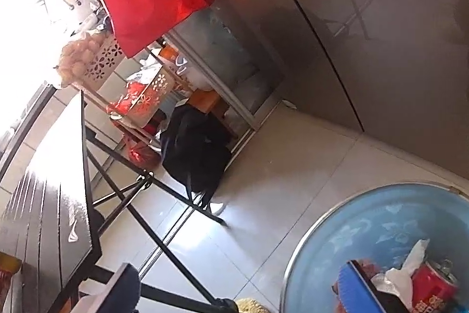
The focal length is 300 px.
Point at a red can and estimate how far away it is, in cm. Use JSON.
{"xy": [434, 286], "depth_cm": 25.7}
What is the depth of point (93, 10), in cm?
184.7
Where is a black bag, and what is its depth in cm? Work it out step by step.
Location: (195, 152)
Opposite edges: (180, 182), (210, 113)
Span in the image = √((210 - 180)² + (182 - 113)²) = 75 px
Real span ≈ 31.7 cm
Distance = focal length × real span / span in the image = 300 × 31.7 / 75 = 126.8 cm
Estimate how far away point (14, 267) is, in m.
0.336
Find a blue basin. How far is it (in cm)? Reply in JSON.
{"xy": [378, 223], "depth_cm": 32.7}
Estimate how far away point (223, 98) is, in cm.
121.8
